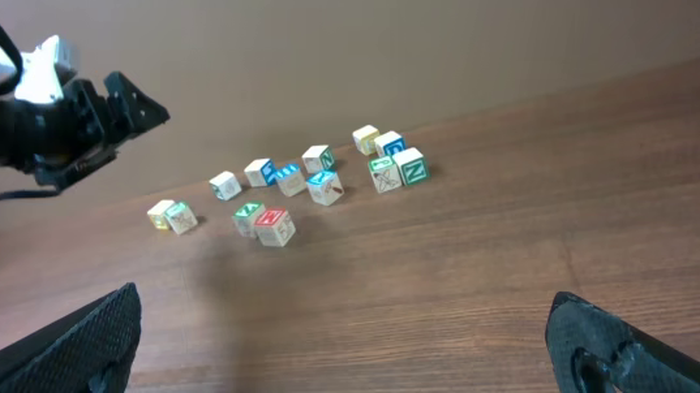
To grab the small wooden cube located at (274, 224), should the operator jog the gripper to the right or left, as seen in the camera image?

left

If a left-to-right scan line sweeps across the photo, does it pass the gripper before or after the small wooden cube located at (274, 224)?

after

